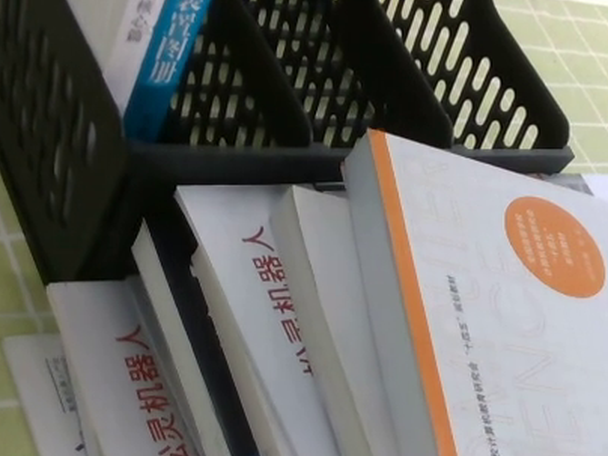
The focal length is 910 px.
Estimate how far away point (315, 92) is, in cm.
53.0
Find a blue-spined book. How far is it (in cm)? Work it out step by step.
Pixel: (166, 71)
Opposite edges: (144, 56), (182, 71)
Apparent span = √((182 - 144)² + (71 - 56)²) = 41 px
Actual span ≈ 1.6 cm
Distance from the camera = focal length × actual span / apparent span = 910 × 1.6 / 41 = 35.5 cm
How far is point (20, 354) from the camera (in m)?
0.380
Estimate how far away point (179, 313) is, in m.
0.344
